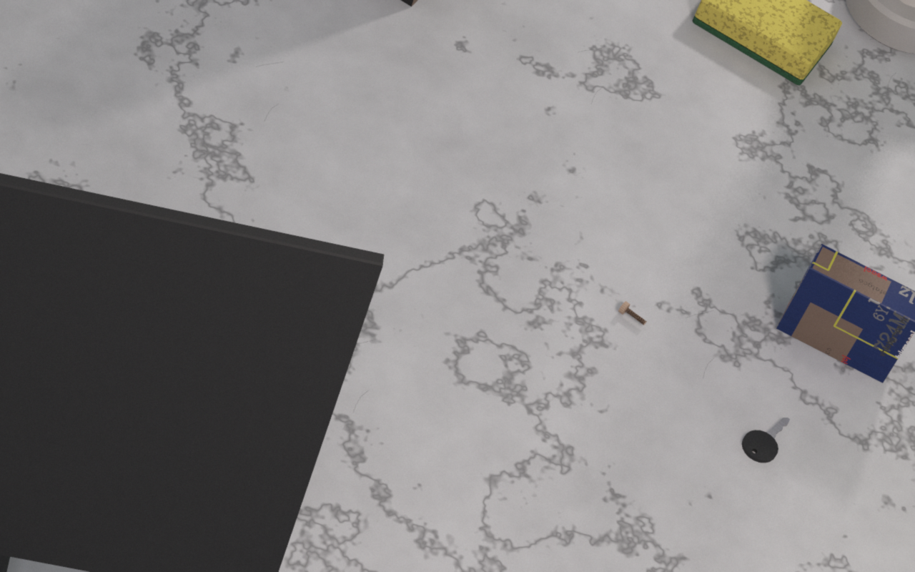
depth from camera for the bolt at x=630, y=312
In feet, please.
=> Roughly 6 feet
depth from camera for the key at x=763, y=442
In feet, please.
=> Roughly 6 feet
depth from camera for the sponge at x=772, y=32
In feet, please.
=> Roughly 7 feet
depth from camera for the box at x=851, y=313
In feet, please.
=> Roughly 6 feet
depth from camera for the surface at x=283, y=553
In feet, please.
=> Roughly 5 feet
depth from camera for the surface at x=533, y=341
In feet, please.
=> Roughly 6 feet
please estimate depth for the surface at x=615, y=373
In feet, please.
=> Roughly 6 feet
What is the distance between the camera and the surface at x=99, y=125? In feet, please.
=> Roughly 6 feet
